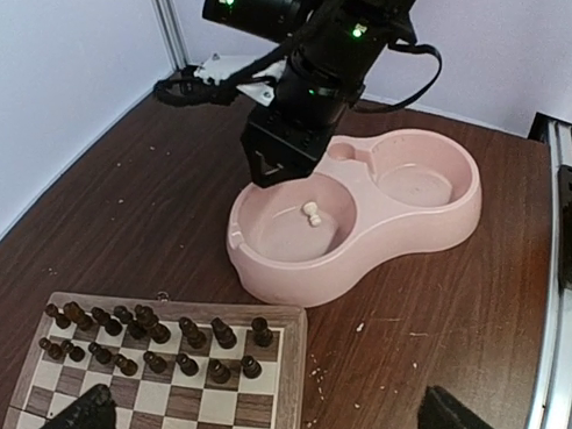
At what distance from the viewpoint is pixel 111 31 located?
2.002 feet

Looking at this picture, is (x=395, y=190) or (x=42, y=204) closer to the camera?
(x=395, y=190)

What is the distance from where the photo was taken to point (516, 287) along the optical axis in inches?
14.19

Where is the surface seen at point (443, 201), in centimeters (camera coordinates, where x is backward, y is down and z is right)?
(-43.7, -1.5, 18.6)

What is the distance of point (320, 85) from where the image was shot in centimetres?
26.8

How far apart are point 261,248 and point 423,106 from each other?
39.3 centimetres

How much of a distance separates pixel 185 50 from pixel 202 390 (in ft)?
2.291

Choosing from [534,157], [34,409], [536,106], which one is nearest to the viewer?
[34,409]

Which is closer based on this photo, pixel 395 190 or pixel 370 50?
pixel 370 50

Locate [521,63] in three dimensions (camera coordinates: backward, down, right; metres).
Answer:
(-0.493, -0.226, 0.360)

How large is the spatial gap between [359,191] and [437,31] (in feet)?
1.045

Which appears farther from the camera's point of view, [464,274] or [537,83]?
[537,83]

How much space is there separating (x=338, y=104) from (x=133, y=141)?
43.6 centimetres

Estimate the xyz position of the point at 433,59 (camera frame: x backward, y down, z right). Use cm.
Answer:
(-55.8, -24.2, 23.5)

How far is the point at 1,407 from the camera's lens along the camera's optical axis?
31.9 cm

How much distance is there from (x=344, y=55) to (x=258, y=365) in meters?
0.249

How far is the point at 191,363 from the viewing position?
0.315 metres

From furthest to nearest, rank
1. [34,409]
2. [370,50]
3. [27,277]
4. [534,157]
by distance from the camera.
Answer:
[534,157], [27,277], [34,409], [370,50]

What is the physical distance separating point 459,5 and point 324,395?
1.747ft

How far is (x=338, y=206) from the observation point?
0.430 metres

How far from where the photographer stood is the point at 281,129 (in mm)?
298

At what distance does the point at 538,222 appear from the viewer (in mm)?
409

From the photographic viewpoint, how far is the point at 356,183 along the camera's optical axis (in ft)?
1.354
